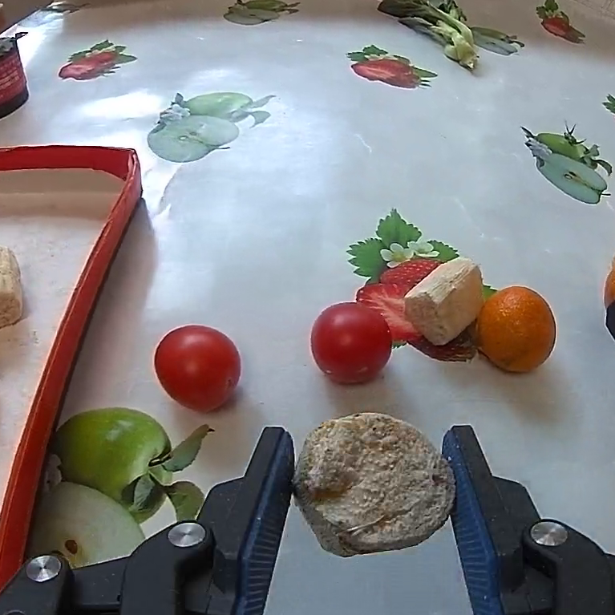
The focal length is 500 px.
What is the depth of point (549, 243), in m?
0.28
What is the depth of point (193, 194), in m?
0.26
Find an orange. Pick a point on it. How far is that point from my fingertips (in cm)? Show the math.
Where the fingertips would meet: at (364, 441), depth ≈ 13.1 cm
Orange: at (517, 324), depth ≈ 19.7 cm
Forward = object depth − fingertip depth = 19.7 − 13.1 = 6.6 cm
Right of the fingertips ≈ 6.3 cm
Down from the fingertips ≈ -3.0 cm
Total distance = √(forward² + right² + down²) = √(6.6² + 6.3² + (-3.0)²) = 9.6 cm
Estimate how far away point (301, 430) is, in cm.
18.5
